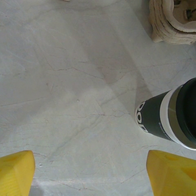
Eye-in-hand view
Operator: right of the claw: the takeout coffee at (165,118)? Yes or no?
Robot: Yes
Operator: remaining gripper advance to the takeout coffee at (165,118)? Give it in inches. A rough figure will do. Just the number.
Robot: 4
